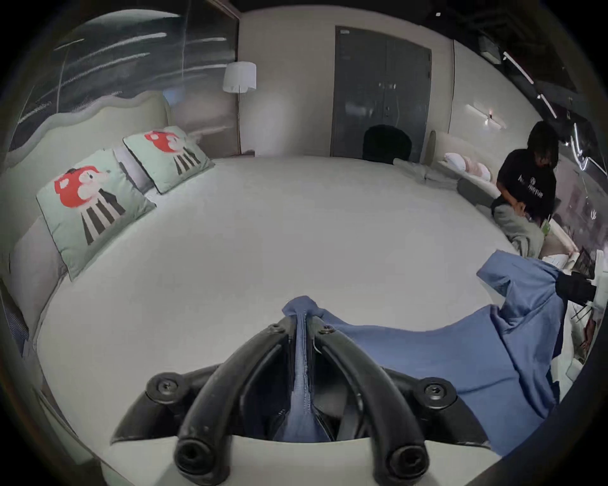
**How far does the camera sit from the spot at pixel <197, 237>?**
About 1.2 feet from the camera.

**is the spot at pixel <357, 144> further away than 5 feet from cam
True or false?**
true

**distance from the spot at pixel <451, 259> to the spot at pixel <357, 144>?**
That's roughly 8.1 feet.

